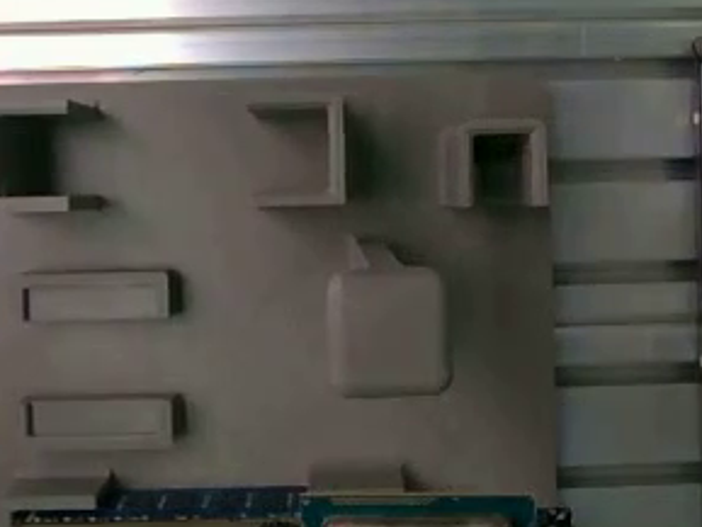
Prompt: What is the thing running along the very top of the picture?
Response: It is a shiny silver metal rail or bar.

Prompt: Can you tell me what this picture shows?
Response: It shows a grey board with raised holders and blocks on it, resting on a slotted metal surface, with part of a blue and teal item visible at the bottom edge.

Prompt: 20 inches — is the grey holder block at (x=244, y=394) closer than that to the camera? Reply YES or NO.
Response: YES

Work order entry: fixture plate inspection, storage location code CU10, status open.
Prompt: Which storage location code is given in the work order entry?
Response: CU10

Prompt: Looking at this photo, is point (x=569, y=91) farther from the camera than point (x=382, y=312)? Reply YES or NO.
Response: YES

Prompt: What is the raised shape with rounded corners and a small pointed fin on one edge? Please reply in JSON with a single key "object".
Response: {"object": "grey rounded block with a small fin"}

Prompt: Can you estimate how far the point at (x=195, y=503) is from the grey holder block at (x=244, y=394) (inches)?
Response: 1.7 inches

